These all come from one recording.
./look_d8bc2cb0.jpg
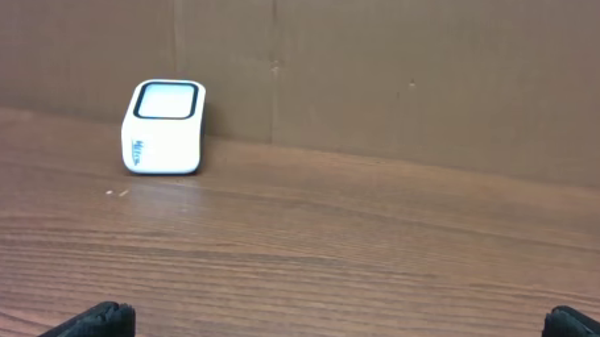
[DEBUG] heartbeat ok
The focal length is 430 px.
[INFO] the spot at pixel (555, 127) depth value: 55.1 cm
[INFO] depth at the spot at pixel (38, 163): 55.8 cm
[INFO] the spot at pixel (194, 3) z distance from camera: 59.9 cm
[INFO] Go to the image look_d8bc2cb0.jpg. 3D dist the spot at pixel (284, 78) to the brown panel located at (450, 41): 23.2 cm
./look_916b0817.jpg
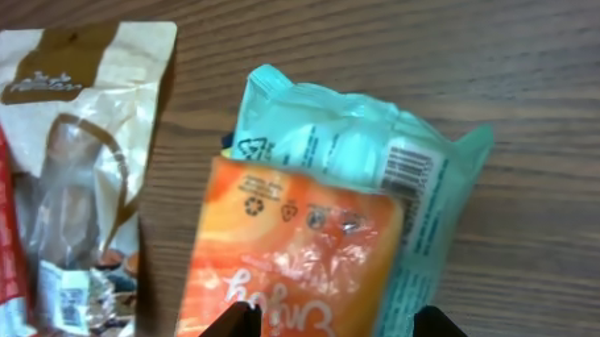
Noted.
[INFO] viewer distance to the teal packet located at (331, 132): 12.9 cm
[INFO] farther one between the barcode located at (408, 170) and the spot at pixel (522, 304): The spot at pixel (522, 304)
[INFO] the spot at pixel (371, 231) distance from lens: 10.2 cm
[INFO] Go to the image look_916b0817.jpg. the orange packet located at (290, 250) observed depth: 10.5 cm
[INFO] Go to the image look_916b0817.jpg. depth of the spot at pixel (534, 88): 19.8 cm
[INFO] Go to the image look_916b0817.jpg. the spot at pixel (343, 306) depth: 10.2 cm
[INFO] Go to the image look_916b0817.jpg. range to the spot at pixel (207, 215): 11.3 cm
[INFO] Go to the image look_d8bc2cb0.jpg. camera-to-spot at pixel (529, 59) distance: 52.5 cm
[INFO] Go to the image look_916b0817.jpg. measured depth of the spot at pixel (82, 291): 26.4 cm
